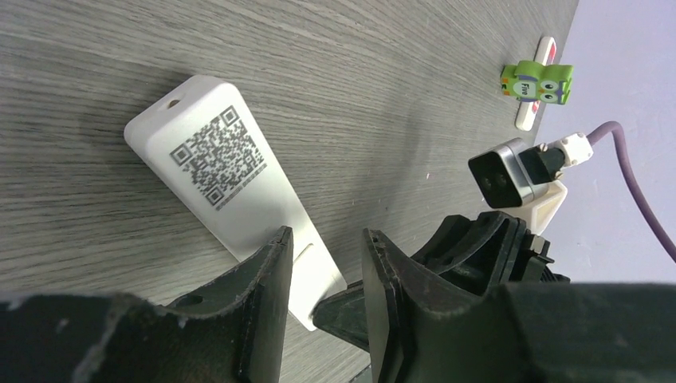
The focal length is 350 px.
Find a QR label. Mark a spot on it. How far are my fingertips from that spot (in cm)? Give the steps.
Where the fingertips would meet: at (330, 235), depth: about 14.9 cm
QR label: at (219, 155), depth: about 11.3 cm
Forward = object depth - fingertip depth = 11.3 - 14.9 = -3.6 cm
Right of the fingertips: about -3.6 cm
Down from the fingertips: about -3.0 cm
Straight-line distance = sqrt(forward^2 + right^2 + down^2) = sqrt((-3.6)^2 + (-3.6)^2 + (-3.0)^2) = 5.9 cm
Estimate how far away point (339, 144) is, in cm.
20.0
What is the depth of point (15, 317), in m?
0.032
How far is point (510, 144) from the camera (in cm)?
21.9
